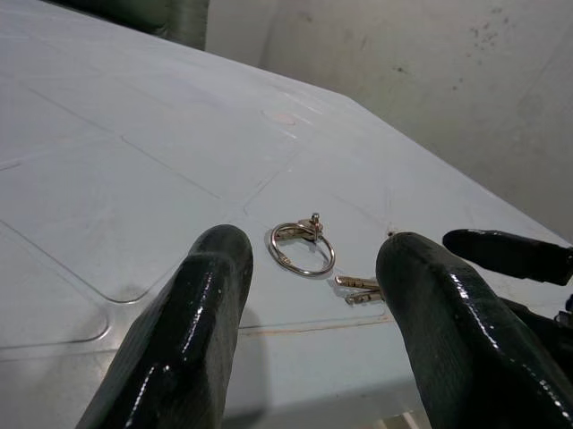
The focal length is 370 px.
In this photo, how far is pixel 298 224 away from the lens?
0.800 feet

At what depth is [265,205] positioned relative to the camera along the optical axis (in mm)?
264

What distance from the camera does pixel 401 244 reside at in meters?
0.096

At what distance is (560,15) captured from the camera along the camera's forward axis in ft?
2.634

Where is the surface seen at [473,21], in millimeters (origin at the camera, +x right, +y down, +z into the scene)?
(449, -478, 904)

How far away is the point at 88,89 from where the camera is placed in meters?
0.335

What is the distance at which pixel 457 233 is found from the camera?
0.232 m

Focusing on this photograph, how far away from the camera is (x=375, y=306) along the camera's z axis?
0.209 m

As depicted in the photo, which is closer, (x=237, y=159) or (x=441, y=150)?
(x=237, y=159)

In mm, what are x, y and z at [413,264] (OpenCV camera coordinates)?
(28, 12, 86)

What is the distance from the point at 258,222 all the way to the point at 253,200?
0.029m

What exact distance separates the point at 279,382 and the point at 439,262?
0.304 feet

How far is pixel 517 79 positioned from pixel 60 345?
999mm

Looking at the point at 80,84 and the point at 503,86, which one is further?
the point at 503,86

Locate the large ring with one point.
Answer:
(302, 248)

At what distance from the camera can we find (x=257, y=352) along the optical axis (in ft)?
0.493

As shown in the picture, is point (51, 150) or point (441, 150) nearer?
point (51, 150)

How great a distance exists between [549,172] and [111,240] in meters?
0.923
